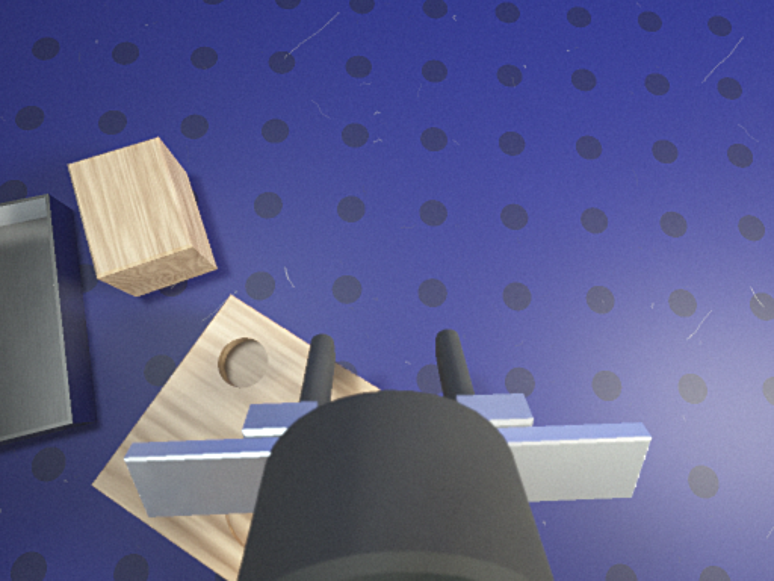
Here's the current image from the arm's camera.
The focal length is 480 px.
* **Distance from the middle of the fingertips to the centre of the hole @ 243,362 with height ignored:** 5.6 centimeters
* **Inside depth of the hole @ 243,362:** 0.9 centimeters
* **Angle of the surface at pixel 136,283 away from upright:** 0 degrees
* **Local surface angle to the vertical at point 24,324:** 90 degrees
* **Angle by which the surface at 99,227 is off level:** 0 degrees
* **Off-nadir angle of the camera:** 14 degrees
